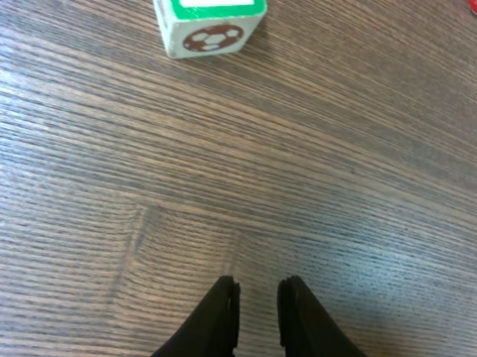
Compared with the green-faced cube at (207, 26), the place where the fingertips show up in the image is lower.
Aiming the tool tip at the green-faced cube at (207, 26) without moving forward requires 0.02 m to the left and 0.07 m up.
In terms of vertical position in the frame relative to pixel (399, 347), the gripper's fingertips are further up.
